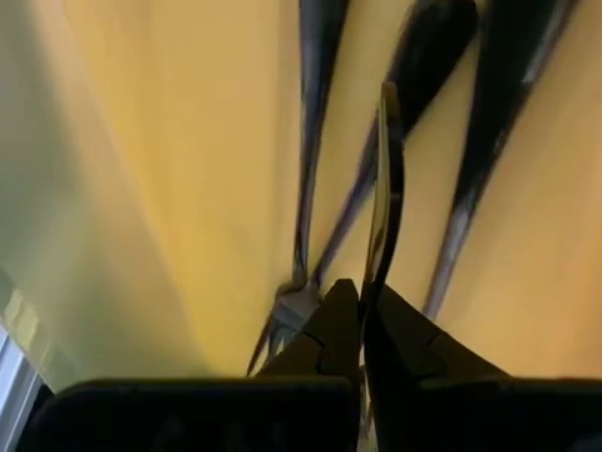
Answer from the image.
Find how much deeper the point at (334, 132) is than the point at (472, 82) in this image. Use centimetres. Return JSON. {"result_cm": 2.4}
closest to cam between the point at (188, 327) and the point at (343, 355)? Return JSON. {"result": "point at (343, 355)"}
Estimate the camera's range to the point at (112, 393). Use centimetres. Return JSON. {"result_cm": 3.6}
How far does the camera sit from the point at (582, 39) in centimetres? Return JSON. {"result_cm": 8.8}
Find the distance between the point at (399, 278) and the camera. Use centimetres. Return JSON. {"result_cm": 14.6}
